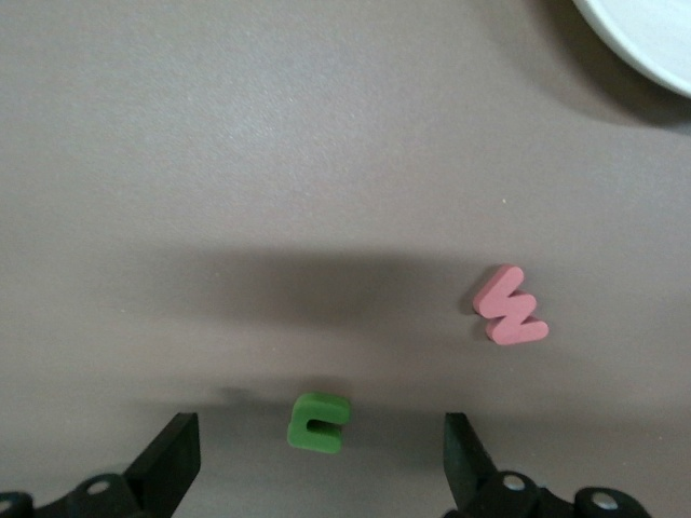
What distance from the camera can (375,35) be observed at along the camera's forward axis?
162 millimetres

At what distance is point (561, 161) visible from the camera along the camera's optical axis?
0.18 metres

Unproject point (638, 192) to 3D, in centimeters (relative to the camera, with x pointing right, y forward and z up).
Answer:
(12.8, 18.3, 3.2)

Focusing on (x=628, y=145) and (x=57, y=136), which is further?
(x=628, y=145)

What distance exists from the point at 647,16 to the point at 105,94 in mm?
209

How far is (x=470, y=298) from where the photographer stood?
7.27 inches

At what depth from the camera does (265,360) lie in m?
0.18

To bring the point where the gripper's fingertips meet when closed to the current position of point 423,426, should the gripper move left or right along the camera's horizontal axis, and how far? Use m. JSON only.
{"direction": "right", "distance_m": 0.045}

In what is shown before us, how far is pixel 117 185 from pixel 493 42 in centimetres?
16.0

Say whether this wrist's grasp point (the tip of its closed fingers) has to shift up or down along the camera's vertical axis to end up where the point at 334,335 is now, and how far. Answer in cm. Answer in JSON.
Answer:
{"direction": "up", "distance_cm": 3.1}

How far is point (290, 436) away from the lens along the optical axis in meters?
0.18

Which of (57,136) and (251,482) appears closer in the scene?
(57,136)

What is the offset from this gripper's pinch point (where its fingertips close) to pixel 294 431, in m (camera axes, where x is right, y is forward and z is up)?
(-0.013, 0.016, -0.010)

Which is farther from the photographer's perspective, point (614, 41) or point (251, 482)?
point (251, 482)

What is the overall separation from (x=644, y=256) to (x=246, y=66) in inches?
7.49

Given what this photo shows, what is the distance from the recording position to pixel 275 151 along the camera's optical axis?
0.546 feet

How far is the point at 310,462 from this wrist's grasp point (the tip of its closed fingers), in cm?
4.0

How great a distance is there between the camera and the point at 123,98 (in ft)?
0.52

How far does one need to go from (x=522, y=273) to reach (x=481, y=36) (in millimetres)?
98

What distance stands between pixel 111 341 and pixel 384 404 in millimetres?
121

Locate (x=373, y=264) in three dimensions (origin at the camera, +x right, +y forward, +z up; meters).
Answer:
(0.010, 0.178, 0.000)

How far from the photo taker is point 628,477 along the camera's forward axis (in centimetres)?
20.9

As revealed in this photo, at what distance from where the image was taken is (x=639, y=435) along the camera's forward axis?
205mm

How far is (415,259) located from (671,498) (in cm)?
18.6

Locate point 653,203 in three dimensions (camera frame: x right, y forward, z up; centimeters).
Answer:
(13.6, 18.4, 2.7)
